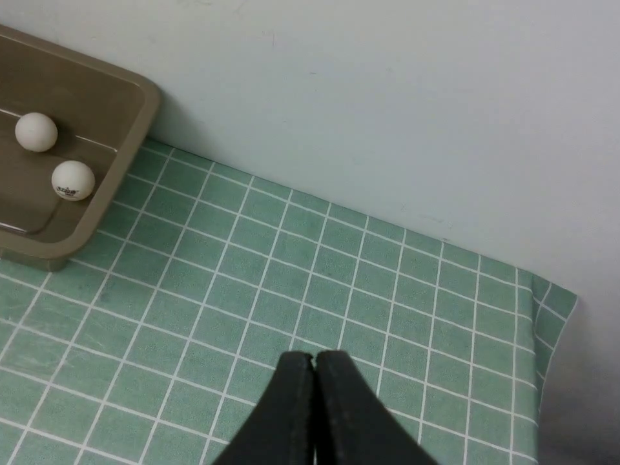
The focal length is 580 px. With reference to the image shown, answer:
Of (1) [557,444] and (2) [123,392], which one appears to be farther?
(1) [557,444]

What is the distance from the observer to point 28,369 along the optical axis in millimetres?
498

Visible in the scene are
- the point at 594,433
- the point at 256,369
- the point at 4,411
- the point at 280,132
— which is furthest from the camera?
the point at 594,433

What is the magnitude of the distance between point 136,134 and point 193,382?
0.24 meters

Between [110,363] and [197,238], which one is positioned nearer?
[110,363]

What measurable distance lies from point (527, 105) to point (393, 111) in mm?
120

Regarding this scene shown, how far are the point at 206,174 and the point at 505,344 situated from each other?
387 mm

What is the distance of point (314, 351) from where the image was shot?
585 millimetres

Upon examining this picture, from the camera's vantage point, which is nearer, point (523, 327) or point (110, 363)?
point (110, 363)

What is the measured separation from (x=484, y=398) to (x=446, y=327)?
8.3 centimetres

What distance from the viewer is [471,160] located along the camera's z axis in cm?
60.1

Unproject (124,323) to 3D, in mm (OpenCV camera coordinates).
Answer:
(-174, 85, 544)

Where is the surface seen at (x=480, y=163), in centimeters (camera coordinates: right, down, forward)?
(17.2, -7.0, 60.2)

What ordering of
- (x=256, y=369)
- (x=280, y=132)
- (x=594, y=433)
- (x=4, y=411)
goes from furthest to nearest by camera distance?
1. (x=594, y=433)
2. (x=280, y=132)
3. (x=256, y=369)
4. (x=4, y=411)

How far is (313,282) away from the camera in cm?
62.9

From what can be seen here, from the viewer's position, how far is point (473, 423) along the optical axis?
1.942ft

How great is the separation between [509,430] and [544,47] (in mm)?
369

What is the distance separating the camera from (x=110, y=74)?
1.923 ft

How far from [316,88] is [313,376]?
0.49 metres

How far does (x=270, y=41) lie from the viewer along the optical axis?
536mm

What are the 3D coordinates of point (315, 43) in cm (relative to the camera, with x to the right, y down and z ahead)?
(0.5, -16.9, 52.8)

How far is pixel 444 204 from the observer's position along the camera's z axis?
66.3 cm

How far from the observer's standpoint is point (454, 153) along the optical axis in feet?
1.96
